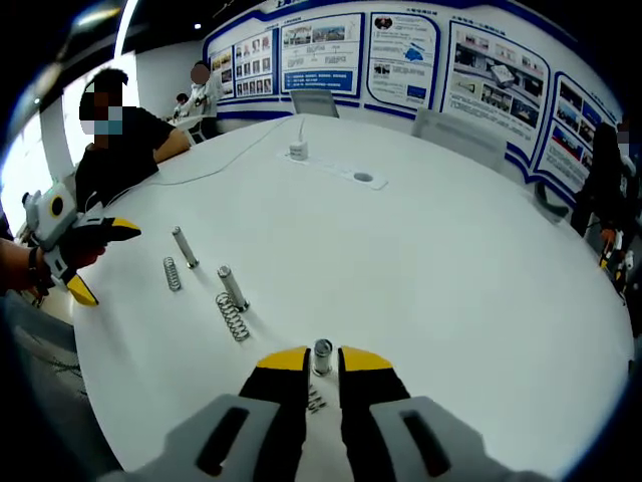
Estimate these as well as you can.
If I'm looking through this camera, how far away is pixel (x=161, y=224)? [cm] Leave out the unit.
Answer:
29.0
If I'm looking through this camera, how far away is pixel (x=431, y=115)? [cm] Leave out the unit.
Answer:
68.2
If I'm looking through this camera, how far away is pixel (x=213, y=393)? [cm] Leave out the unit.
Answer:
13.1
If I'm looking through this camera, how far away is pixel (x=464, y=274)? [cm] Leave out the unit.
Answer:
23.5
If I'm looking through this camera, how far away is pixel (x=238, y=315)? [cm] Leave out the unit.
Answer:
18.8
